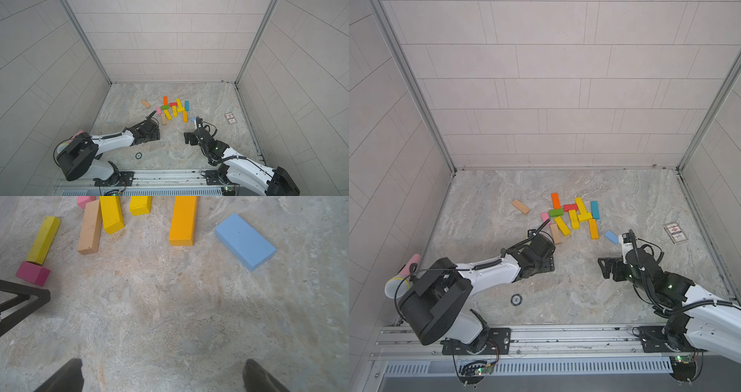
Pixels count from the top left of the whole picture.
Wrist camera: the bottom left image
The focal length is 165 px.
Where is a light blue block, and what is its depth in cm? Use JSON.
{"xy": [245, 240], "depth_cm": 17.7}
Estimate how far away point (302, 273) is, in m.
0.163
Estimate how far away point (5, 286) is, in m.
0.205
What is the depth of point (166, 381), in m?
0.173
